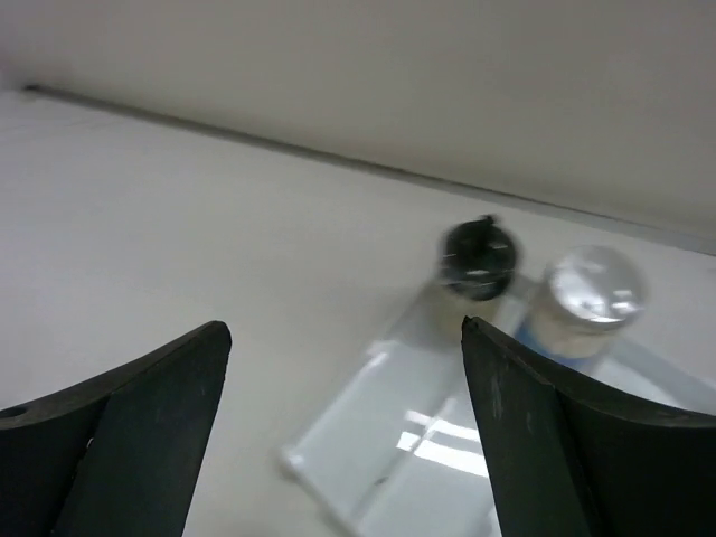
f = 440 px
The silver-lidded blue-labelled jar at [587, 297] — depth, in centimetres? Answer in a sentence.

The z-distance from the camera to the silver-lidded blue-labelled jar at [587, 297] is 27.2 centimetres.

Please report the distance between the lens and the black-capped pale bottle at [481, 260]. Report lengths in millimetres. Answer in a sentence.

The z-distance from the camera to the black-capped pale bottle at [481, 260] is 330 millimetres.

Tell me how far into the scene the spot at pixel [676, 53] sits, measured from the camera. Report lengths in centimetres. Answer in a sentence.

In camera coordinates, the spot at pixel [676, 53] has a depth of 34.5 centimetres.

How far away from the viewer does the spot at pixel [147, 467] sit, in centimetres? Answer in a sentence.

Looking through the camera, the spot at pixel [147, 467] is about 9.2 centimetres away.

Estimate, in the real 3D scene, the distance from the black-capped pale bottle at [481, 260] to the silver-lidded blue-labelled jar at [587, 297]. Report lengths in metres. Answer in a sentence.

Taking depth into account, the black-capped pale bottle at [481, 260] and the silver-lidded blue-labelled jar at [587, 297] are 0.080 metres apart.

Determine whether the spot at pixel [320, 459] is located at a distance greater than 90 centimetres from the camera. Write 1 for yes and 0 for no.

0

